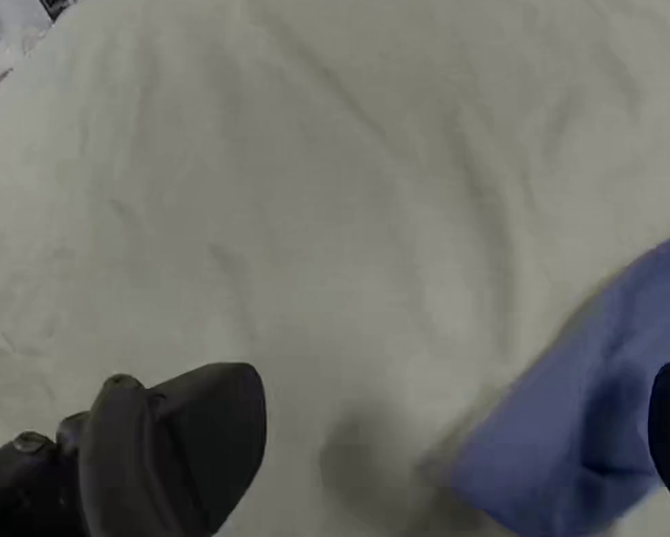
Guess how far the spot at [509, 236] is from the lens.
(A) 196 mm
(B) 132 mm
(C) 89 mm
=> B
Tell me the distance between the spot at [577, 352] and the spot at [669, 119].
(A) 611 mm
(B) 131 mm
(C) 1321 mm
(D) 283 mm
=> B
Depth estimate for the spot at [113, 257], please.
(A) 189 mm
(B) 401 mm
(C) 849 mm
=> A
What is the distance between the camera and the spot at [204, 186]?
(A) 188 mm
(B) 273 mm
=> A
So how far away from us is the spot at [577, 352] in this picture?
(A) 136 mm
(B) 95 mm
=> B
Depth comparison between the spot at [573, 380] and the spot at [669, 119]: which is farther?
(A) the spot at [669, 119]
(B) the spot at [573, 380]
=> A
